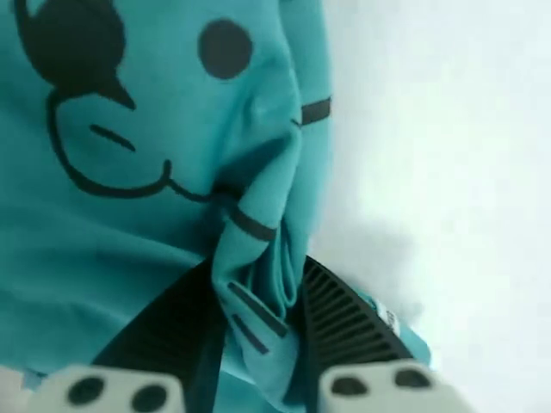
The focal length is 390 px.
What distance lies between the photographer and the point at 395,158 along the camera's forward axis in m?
0.106

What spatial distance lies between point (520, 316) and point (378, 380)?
3.16 inches

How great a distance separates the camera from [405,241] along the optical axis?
0.392 feet

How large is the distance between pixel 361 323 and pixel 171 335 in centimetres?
4.5

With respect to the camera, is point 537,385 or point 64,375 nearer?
point 64,375

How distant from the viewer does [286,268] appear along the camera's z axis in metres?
0.114

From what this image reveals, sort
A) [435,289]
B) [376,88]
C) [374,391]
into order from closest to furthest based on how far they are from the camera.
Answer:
[374,391] → [376,88] → [435,289]

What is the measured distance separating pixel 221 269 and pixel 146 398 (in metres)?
0.041

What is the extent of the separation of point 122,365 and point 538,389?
0.150 meters

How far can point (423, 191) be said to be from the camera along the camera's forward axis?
4.34 inches

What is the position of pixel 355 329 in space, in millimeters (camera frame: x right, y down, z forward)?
(17, 30, 94)

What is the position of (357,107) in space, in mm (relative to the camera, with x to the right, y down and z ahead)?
(19, -26, 101)

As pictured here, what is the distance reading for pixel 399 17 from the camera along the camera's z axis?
8.9cm

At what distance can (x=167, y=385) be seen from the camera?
73mm

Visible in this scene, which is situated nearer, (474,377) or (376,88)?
(376,88)

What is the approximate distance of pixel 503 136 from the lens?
10.0 centimetres

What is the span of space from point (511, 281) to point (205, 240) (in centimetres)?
9.8

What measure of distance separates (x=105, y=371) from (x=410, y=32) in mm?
98

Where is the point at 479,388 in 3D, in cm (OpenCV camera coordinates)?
(7.5, 7.0, 15.1)

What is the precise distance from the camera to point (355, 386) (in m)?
0.077

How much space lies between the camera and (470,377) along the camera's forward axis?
5.82 inches

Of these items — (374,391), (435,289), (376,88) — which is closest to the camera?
(374,391)
